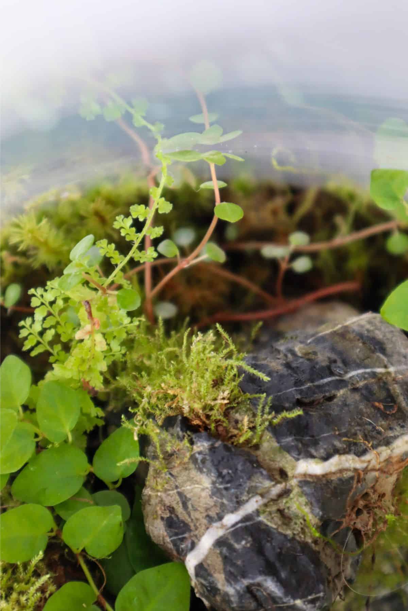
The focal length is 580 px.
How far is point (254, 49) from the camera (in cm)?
12.4
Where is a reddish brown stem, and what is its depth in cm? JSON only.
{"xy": [213, 222], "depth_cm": 13.6}
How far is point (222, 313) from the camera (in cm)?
17.8
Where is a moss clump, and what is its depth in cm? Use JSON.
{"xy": [192, 384], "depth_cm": 11.6}
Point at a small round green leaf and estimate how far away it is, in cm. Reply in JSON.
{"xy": [51, 476], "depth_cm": 11.9}
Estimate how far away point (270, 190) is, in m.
0.176
